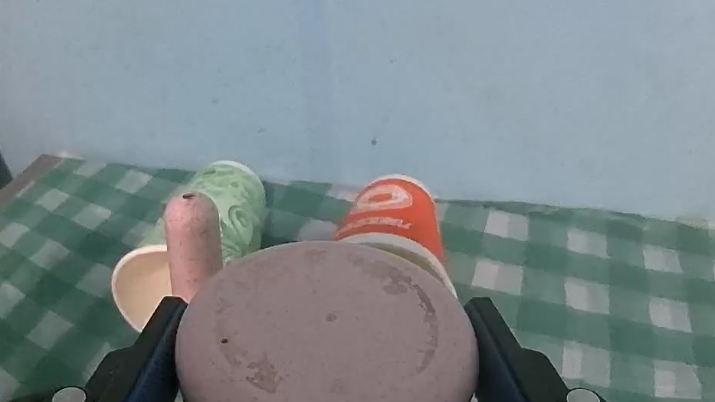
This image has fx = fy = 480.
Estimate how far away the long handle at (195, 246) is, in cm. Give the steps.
Actual size: about 1.8 cm
Endpoints: (166, 250), (220, 244)
Apparent size = sqrt((220 - 166)^2 + (250 - 244)^2) = 54 px
Depth = focal length * actual size / apparent size = 480 * 1.8 / 54 = 16.0 cm
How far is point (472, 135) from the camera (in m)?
0.362
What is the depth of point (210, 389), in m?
0.084
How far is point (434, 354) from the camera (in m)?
0.091
